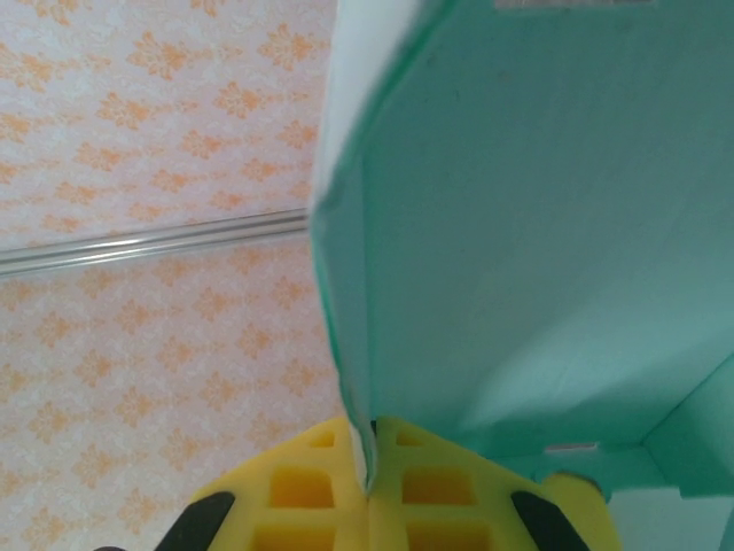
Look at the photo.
Question: From where the camera is, is the point at (282,189) the more distant one compared to the point at (36,106)?
Answer: Yes.

Question: Which is closer to where the photo was taken from, the point at (148,144) or the point at (46,268)?
Answer: Going with the point at (148,144).

Question: In this picture, how far from the camera is the point at (1,233)? (Unit: mm)
Answer: Around 656 millimeters.

Question: From this vantage point, how far off is the point at (161,57)? (Unit: mm)
Answer: It's roughly 433 millimeters from the lens.

Question: In this picture, how far from the camera is the point at (107,323)? (Unit: mm)
Answer: I'd estimate 706 millimeters.

